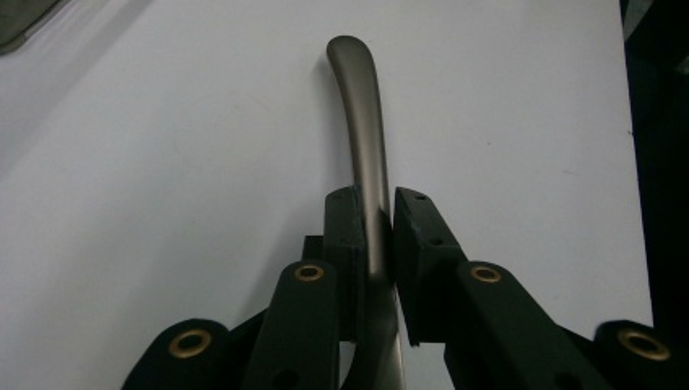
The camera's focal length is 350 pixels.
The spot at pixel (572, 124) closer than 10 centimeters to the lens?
No

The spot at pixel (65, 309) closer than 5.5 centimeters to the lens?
No

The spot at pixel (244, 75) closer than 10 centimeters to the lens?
No

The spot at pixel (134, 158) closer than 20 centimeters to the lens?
Yes

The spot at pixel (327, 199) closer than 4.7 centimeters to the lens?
No

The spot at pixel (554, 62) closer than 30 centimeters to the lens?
Yes

